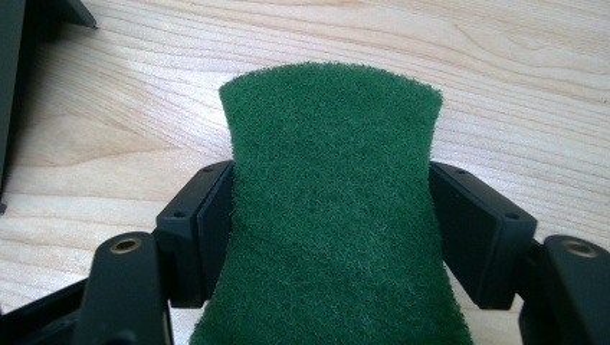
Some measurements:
What's the z-distance of the wooden table at x=520, y=65 from the camera? (Unit: inches)
5.5
The surface at x=353, y=321 and the surface at x=451, y=121: how much farther off is the second one? (Unit: inches)
2.2
Tell me how far into the scene the surface at x=586, y=157 sits, measured from the camera. (Unit: inches)
5.1
Tell me: the surface at x=281, y=222 or the surface at x=344, y=55, which is nearer the camera?
surface at x=281, y=222
